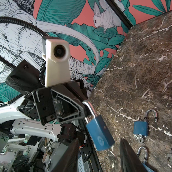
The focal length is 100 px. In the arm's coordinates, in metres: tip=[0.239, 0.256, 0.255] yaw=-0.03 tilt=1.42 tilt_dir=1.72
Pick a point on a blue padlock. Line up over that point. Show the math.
Blue padlock: pixel (99, 132)
Where the gripper would land: (110, 149)
Offset right in the picture ~ -0.005 m
Offset up in the picture ~ 0.016 m
Picture right, in the arm's axes = (cos(yaw), sin(yaw)) = (cos(-0.03), sin(-0.03)) = (1.000, -0.030)
Picture up, in the arm's axes = (-sin(yaw), cos(yaw)) = (0.030, 1.000)
Move = offset right * picture right + offset up * picture up = -0.005 * (1.000, -0.030) + 0.016 * (0.030, 1.000) = (-0.005, 0.016) m
Goal = tip + move = (0.239, 0.256) + (-0.005, 0.016) = (0.234, 0.272) m
Length of the move = sqrt((-0.005)**2 + 0.016**2) = 0.017 m
Lined up already (within 0.02 m)? 0.017 < 0.02, so yes
